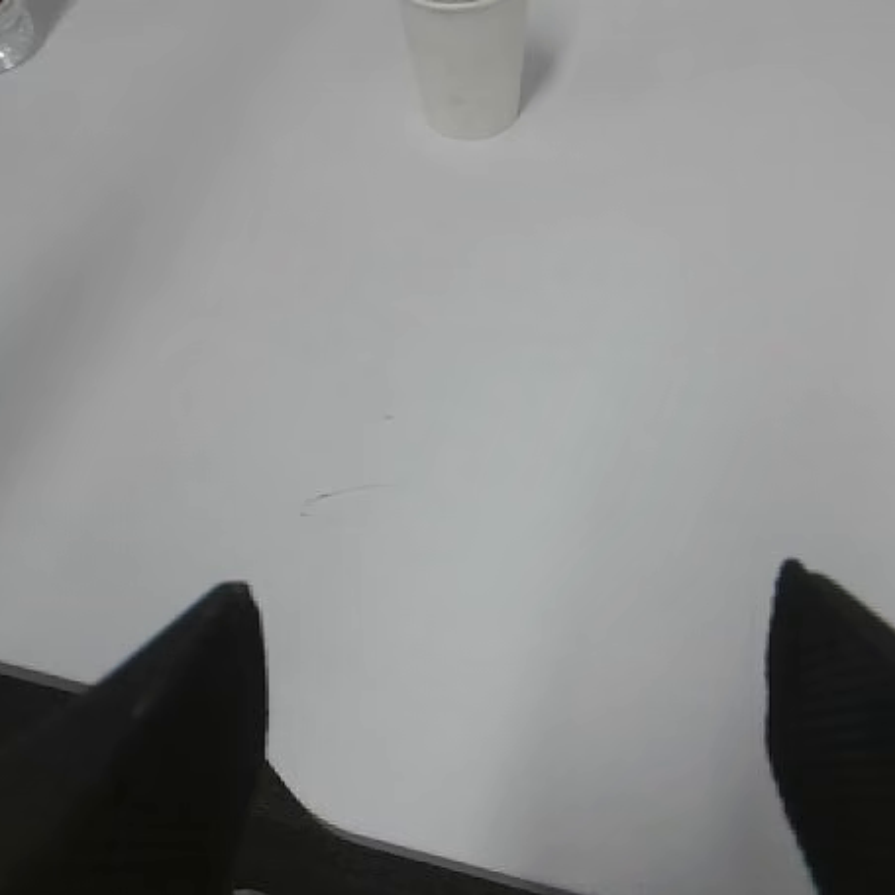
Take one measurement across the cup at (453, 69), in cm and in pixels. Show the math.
Physical size: about 5.5 cm
Edge pixels: (415, 69), (521, 69)
Apparent size = 521 - 415 = 106 px
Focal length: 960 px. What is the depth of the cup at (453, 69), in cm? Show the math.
Distance from the camera = focal length * physical size / apparent size = 960 * 5.5 / 106 = 49.8 cm
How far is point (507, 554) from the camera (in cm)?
37.4
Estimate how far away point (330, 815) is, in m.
0.319
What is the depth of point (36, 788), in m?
0.075
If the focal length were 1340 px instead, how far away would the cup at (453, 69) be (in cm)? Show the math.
Distance from the camera = focal length * physical size / apparent size = 1340 * 5.5 / 106 = 69.5 cm
